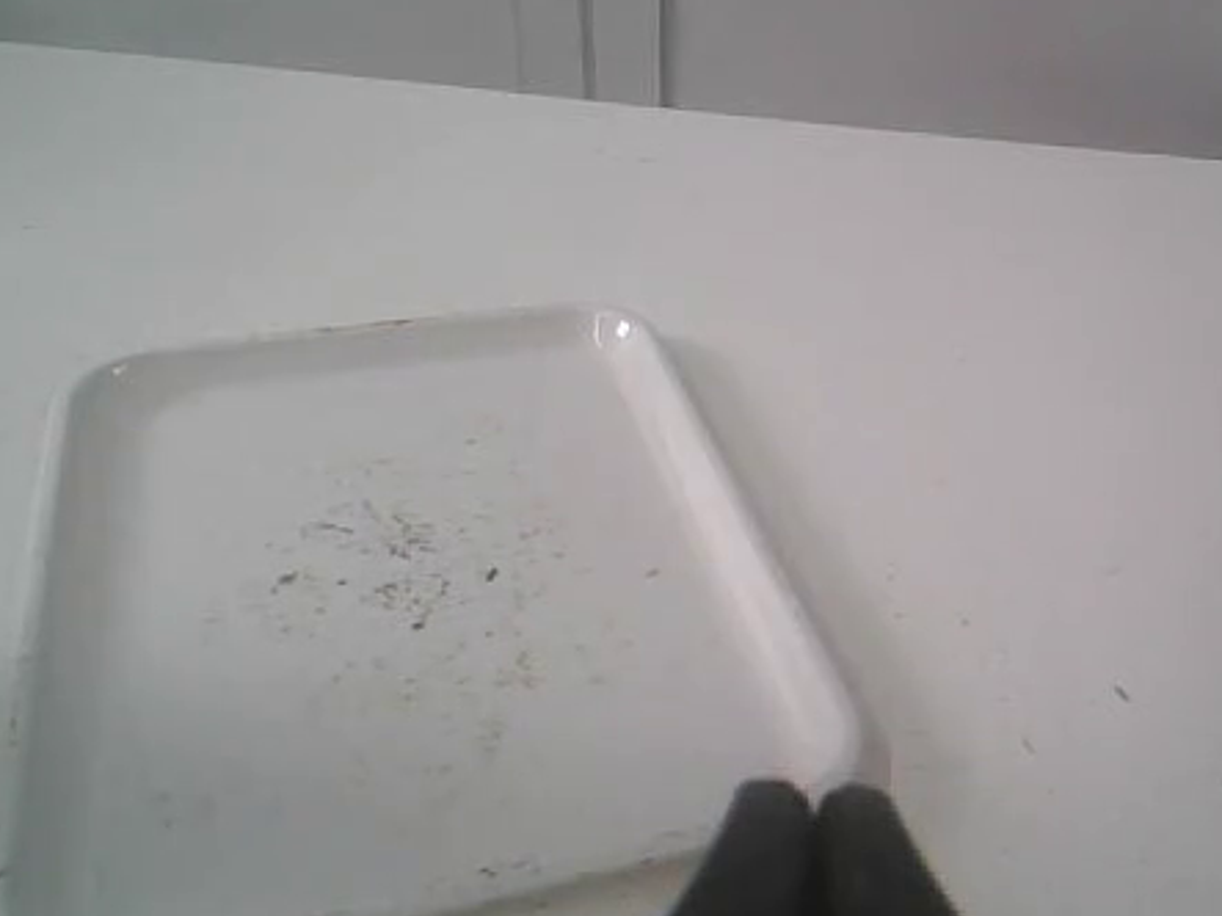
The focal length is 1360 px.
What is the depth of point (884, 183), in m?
0.639
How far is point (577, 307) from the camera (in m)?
0.509
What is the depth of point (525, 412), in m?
0.465
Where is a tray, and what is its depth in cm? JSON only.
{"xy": [103, 831], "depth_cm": 31.7}
